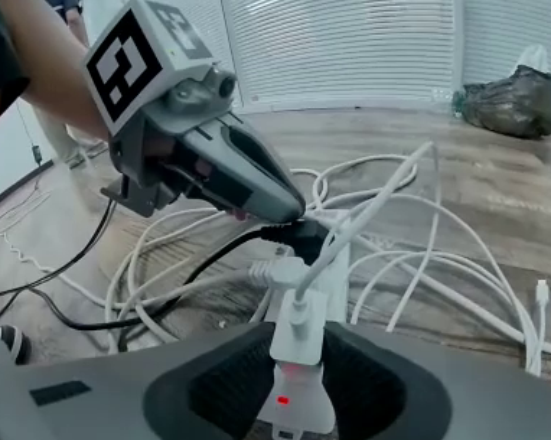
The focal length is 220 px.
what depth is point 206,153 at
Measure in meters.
0.144

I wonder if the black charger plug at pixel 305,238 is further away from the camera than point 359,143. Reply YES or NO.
NO.

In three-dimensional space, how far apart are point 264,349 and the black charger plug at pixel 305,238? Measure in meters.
0.095

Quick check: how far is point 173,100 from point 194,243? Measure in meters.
0.213

